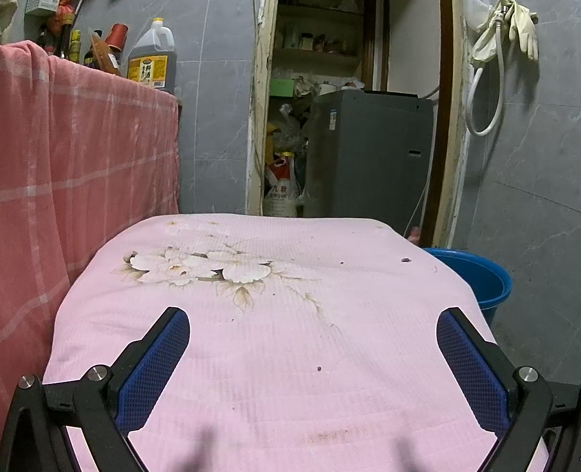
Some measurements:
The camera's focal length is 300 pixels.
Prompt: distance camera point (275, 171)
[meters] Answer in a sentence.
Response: Along the camera's viewing axis, point (275, 171) is 1.771 m out.

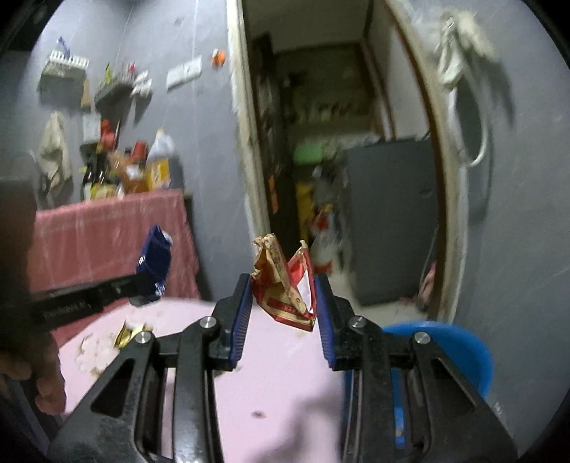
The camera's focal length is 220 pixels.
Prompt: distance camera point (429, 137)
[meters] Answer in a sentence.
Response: Along the camera's viewing axis, point (429, 137) is 0.896 m out.

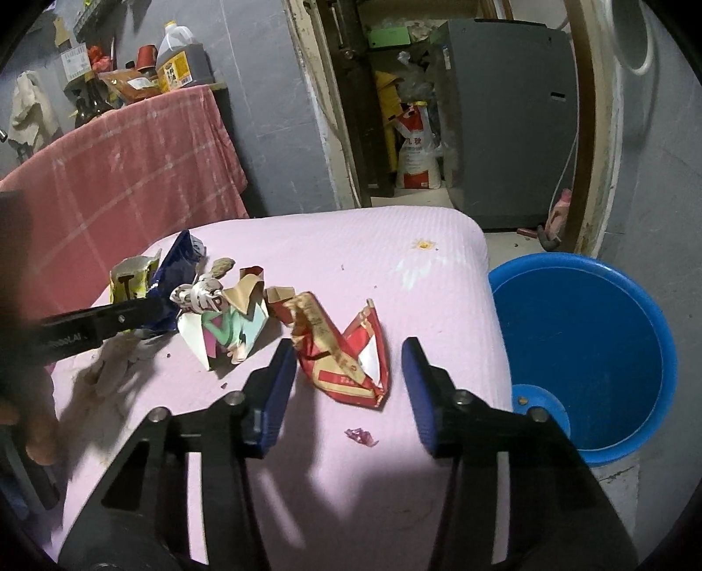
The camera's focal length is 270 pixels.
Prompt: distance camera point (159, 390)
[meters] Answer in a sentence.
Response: Along the camera's viewing axis, point (159, 390) is 0.128 m out.

